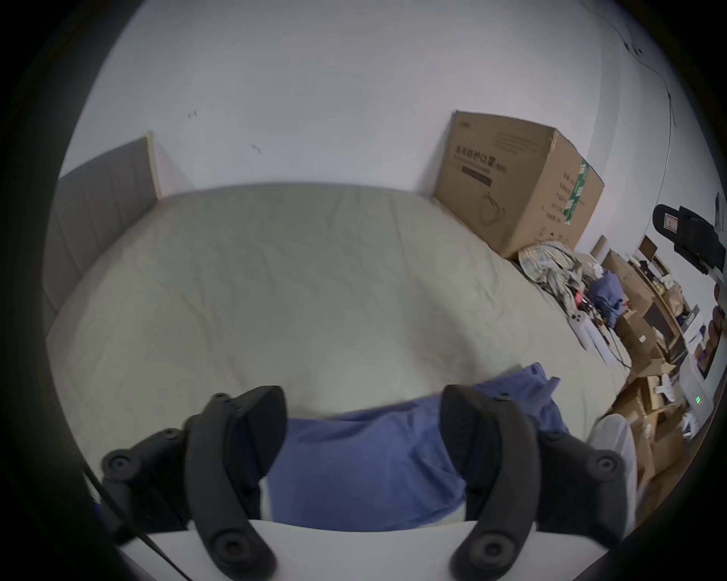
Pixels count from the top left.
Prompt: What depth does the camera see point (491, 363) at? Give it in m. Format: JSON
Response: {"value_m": 0.32}

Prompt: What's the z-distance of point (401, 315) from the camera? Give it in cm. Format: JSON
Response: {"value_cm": 38}

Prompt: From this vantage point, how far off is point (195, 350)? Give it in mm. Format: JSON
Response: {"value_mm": 254}

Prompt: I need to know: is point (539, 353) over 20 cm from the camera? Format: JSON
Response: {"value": true}

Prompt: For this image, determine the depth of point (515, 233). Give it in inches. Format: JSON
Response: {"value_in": 23}

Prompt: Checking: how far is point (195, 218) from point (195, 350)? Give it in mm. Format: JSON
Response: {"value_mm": 539}

